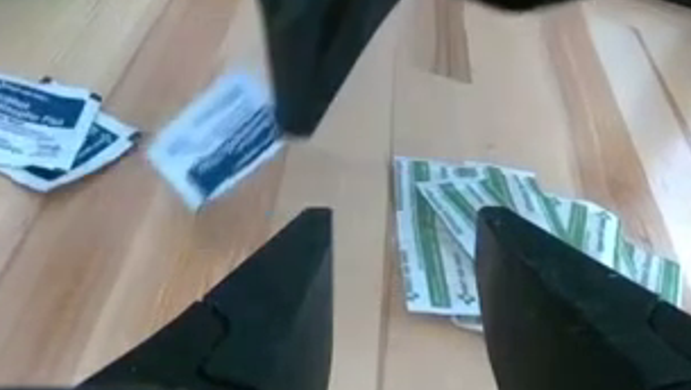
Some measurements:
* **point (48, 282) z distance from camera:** 23.0 centimeters
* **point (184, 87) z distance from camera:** 32.1 centimeters
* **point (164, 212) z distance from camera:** 26.4 centimeters
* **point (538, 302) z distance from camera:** 8.3 centimeters
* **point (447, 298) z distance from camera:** 26.4 centimeters
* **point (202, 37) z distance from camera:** 35.5 centimeters
